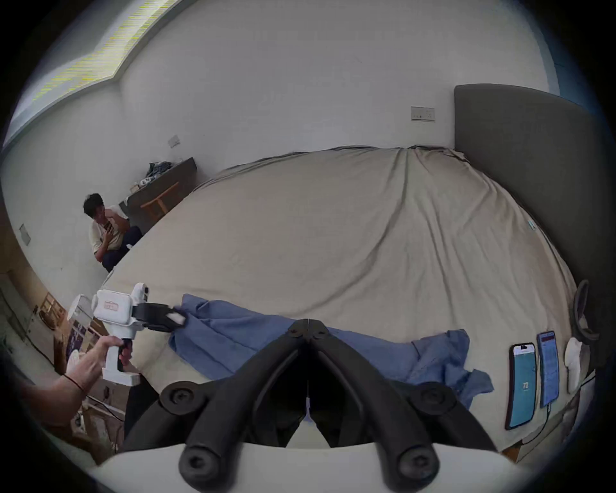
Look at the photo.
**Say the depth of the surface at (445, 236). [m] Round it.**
0.39

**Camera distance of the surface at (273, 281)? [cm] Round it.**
40

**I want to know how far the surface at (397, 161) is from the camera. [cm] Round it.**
82

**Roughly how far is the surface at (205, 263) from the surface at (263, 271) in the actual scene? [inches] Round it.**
8

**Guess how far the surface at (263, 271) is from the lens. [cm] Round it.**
43

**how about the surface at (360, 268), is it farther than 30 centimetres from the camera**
yes

